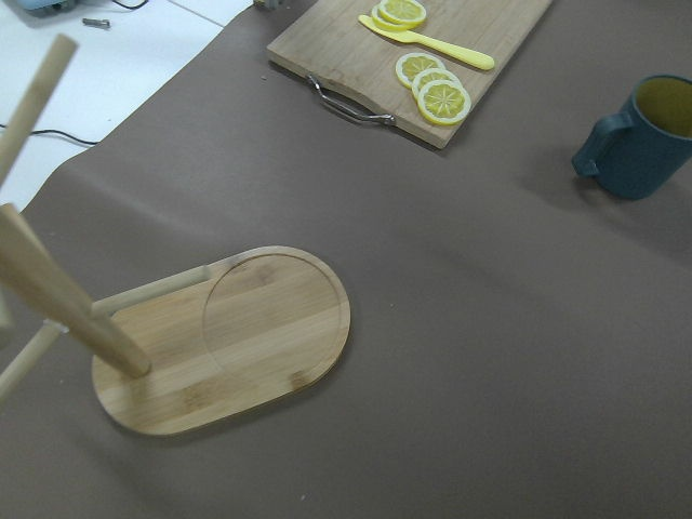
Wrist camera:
From this vantage point, how far off is the spot at pixel [173, 321]? Answer in a sentence.
The depth is 17.0 inches.

The spot at pixel [666, 45] and the spot at pixel [556, 317]: distance? Tell me briefly.
Just about 16.9 inches.

Not the pixel distance, the real one: how far is the spot at pixel [644, 309] from the spot at pixel [210, 244]? Tell me briefly.
Just about 16.1 inches.

distance camera the spot at pixel [666, 45]
Tell me briefly.
About 25.0 inches.

Could you estimate how far the spot at pixel [582, 482] is from the camera? Tell me briefly.
Approximately 15.4 inches.

Depth to the spot at pixel [629, 157], please. Tell me briefly.
Approximately 18.8 inches.

How far does the spot at pixel [173, 321] sit from the spot at pixel [582, 482]? Answer in a sentence.
I get 14.0 inches.

Give me the depth of the spot at pixel [556, 317]. Tell me briefly.
Around 18.0 inches.

